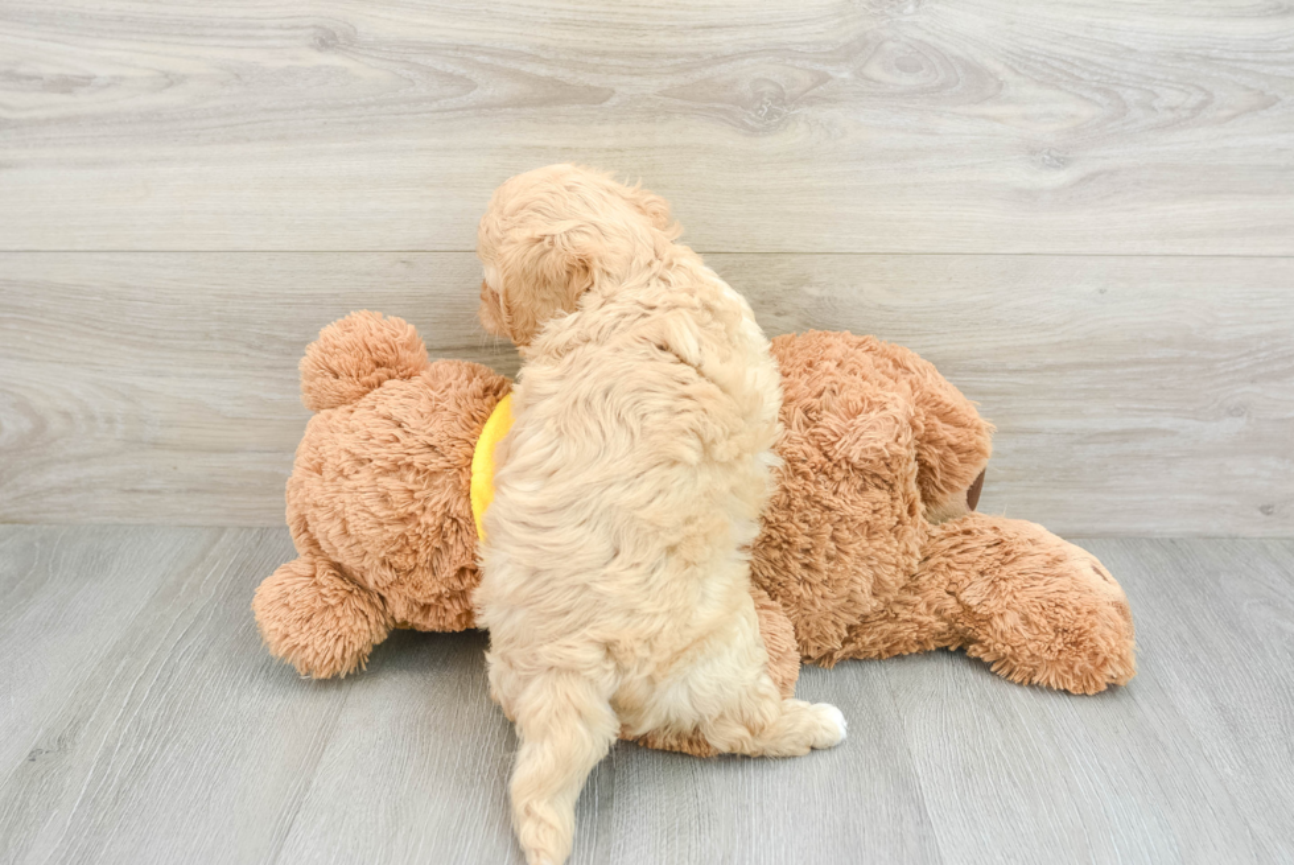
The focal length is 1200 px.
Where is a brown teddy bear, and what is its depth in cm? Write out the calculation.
Position in the image: (814, 543)
Opposite edges: (292, 484), (1104, 569)
Apparent size = √((1104 - 292)² + (569 - 484)²) = 816 px
Physical size ≈ 42.0 cm
Distance from the camera = focal length × physical size / apparent size = 1200 × 42.0 / 816 = 61.8 cm
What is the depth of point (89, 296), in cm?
71.1
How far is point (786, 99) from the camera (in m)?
0.652
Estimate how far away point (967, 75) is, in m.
0.649
